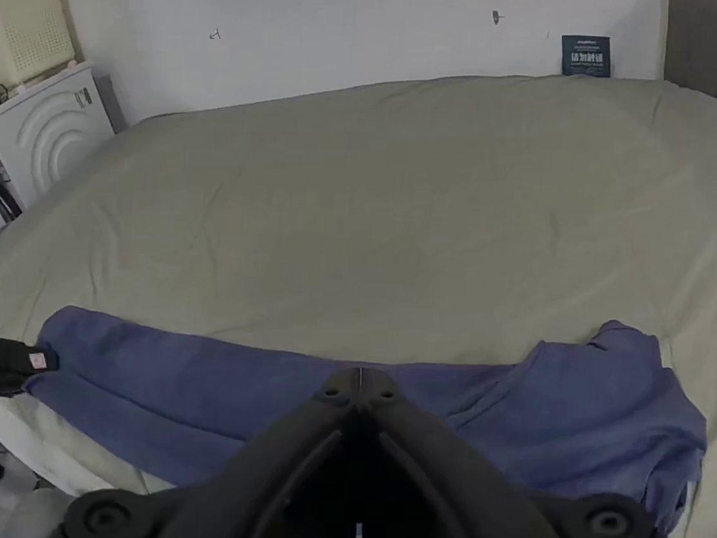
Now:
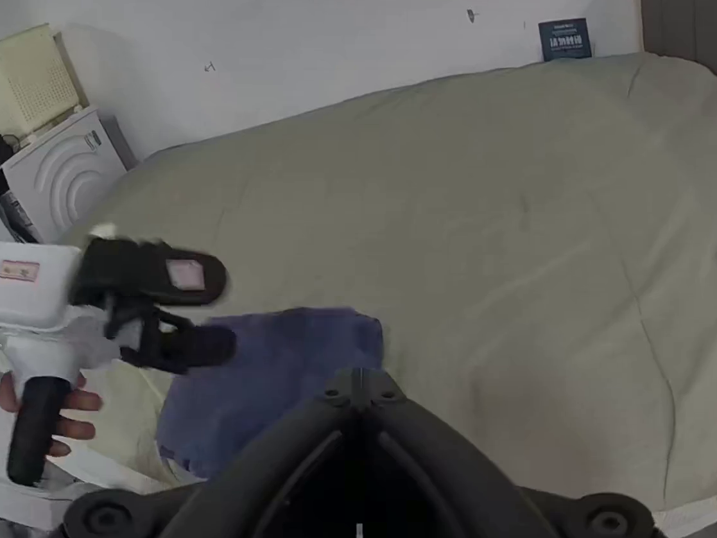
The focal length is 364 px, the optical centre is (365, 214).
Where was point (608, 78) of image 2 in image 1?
[630, 103]
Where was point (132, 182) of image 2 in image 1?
[118, 149]
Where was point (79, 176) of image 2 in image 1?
[65, 135]
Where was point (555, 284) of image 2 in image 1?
[588, 315]
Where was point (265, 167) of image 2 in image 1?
[266, 147]
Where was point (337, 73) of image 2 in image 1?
[349, 58]
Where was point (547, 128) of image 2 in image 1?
[573, 144]
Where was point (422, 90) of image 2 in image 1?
[436, 87]
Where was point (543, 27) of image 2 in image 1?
[566, 40]
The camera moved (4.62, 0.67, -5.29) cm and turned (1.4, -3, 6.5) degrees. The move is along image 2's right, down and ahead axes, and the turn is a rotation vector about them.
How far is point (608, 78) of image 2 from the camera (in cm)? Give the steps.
Same point in image 1: (630, 103)
Lens distortion: too large to triangulate
Estimated depth ~ 73.8 cm
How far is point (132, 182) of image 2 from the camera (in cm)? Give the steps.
Same point in image 1: (118, 149)
Lens distortion: too large to triangulate
Estimated depth ~ 116.6 cm
